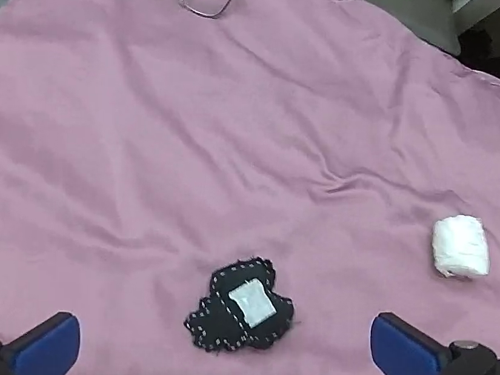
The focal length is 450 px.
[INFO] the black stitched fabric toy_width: 5.7 cm
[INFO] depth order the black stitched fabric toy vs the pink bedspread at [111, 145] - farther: the pink bedspread
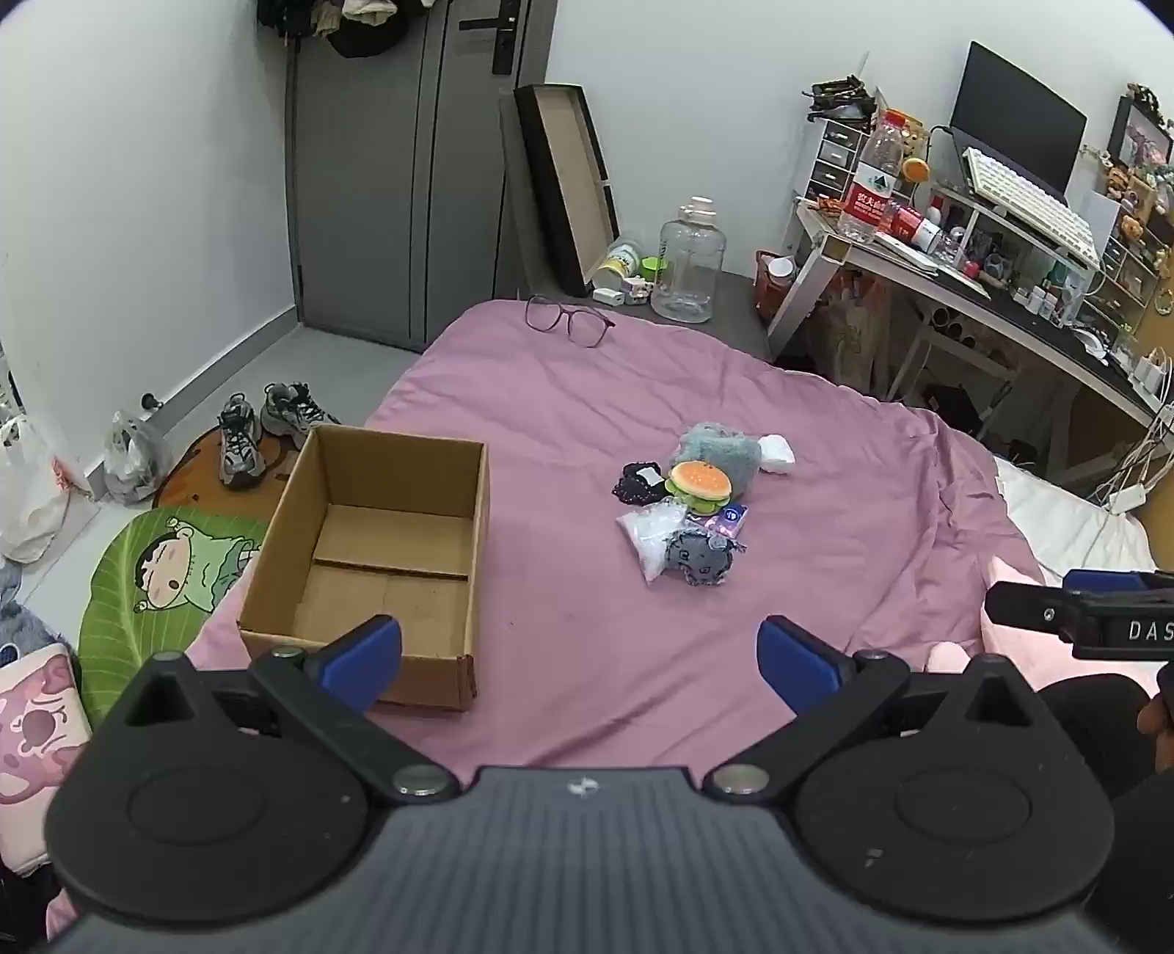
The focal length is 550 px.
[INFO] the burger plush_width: 6.0 cm
